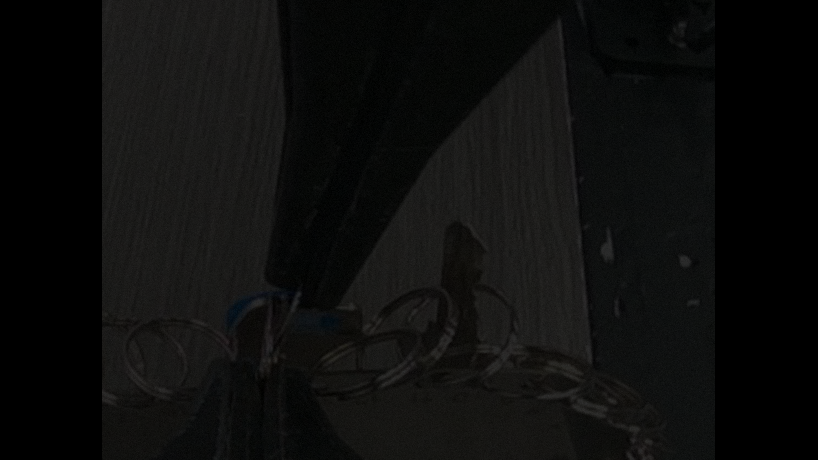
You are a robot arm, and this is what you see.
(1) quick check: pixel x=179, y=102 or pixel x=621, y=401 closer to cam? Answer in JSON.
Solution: {"value": "pixel x=621, y=401"}
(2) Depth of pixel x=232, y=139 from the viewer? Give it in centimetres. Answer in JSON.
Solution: {"value_cm": 33.8}
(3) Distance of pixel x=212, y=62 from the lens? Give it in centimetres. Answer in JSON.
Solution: {"value_cm": 36.0}
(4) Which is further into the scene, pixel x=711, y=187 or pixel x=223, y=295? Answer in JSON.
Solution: {"value": "pixel x=711, y=187"}
